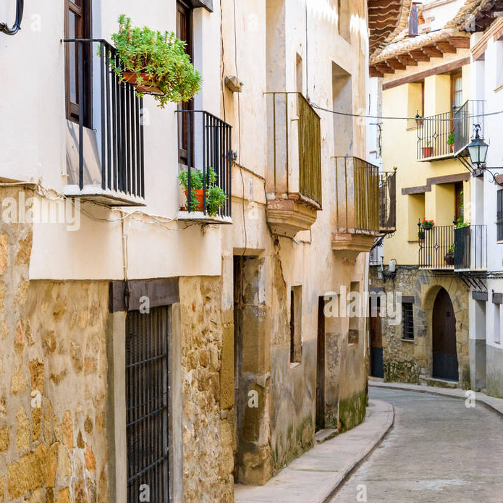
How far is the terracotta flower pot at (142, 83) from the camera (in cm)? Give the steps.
Endpoints: (121, 73), (163, 94)
Physical span ≈ 29.7 cm
Span in the image = sqrt((163 - 121)^2 + (94 - 73)^2) = 47 px
Focal length ≈ 1010 px
Distance = focal length * physical span / span in the image = 1010 * 29.7 / 47 = 638.2 cm
